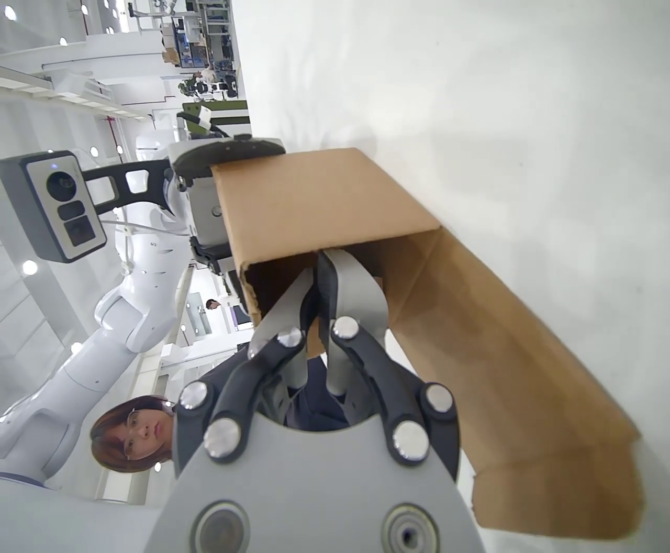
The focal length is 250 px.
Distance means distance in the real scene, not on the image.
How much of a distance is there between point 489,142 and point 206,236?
17.8cm

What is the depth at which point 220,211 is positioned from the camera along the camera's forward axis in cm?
18.1

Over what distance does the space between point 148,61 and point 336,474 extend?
6133 millimetres

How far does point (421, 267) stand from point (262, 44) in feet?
1.136

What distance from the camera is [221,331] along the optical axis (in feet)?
18.621

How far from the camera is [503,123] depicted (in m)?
0.063

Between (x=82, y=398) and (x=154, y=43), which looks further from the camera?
(x=154, y=43)

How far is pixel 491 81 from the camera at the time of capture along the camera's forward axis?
0.063 m

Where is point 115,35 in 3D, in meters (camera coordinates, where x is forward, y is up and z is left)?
(3.662, 3.735, 3.495)

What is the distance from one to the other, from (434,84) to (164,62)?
599.0 cm

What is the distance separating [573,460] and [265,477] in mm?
85

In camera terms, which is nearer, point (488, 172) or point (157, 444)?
point (488, 172)

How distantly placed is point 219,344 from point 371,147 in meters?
5.943

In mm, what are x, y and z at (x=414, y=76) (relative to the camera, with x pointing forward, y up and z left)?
(89, 69, -32)

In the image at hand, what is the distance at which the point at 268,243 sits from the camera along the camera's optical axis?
8.4cm

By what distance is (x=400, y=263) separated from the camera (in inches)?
4.92

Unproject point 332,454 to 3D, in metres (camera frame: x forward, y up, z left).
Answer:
(0.054, -0.043, -0.001)

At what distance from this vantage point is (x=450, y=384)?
10.6cm

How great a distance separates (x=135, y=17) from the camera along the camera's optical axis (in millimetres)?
3574

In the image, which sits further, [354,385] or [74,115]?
[74,115]

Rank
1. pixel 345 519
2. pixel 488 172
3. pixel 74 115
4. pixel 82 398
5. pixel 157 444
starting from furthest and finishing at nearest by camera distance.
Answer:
pixel 74 115
pixel 157 444
pixel 82 398
pixel 488 172
pixel 345 519

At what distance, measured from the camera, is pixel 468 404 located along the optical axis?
3.86 inches

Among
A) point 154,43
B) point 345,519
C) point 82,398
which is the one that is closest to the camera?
point 345,519
